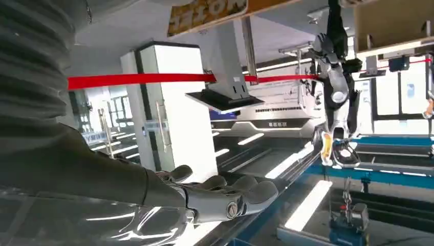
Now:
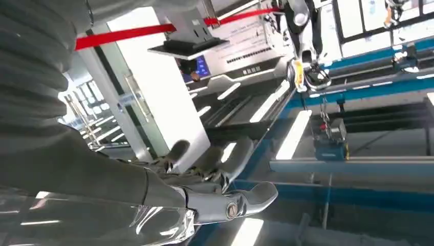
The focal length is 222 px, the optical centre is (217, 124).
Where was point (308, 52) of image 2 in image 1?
[341, 129]
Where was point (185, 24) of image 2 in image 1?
[226, 79]
